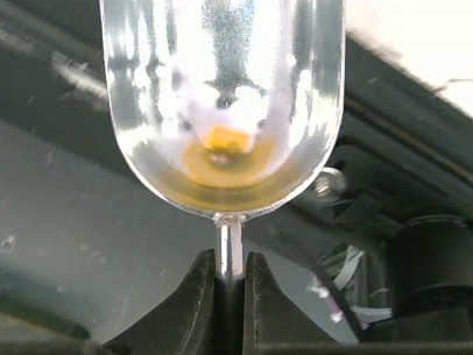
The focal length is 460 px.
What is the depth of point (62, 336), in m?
0.447
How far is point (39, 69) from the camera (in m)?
0.258
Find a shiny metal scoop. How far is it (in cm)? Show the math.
Position in the image: (224, 20)
Endpoints: (113, 121), (339, 121)
Size in pixels = 339 − 113 = 226 px
Actual size ≈ 5.6 cm
Distance = focal length × actual size / size in pixels = 460 × 5.6 / 226 = 11.4 cm
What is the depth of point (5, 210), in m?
0.350
